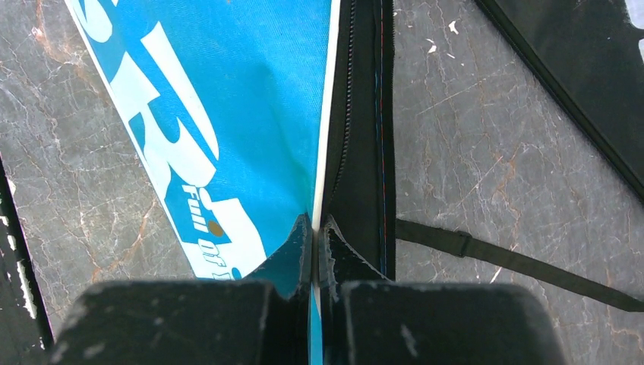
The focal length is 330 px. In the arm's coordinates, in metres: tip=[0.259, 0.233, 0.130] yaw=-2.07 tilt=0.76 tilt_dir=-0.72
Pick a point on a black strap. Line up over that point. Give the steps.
Black strap: pixel (457, 243)
Going straight down, the gripper lands at: (288, 183)
Error right in the image ≈ 0.154 m
Error up in the image ≈ -0.059 m
Image right, in the arm's axes = (cos(yaw), sin(yaw)) = (cos(-2.07), sin(-2.07)) = (-0.479, -0.878)
Image up, in the arm's axes = (-sin(yaw), cos(yaw)) = (0.878, -0.479)
Move = error right × image right + error up × image up = 0.154 × (-0.479, -0.878) + (-0.059) × (0.878, -0.479) = (-0.126, -0.107) m
New position = tip + move = (0.259, 0.233) + (-0.126, -0.107) = (0.133, 0.126) m
Length of the move = √((-0.126)² + (-0.107)²) = 0.165 m
Lined up to begin with (within 0.02 m)? 0.165 ≥ 0.02, so no
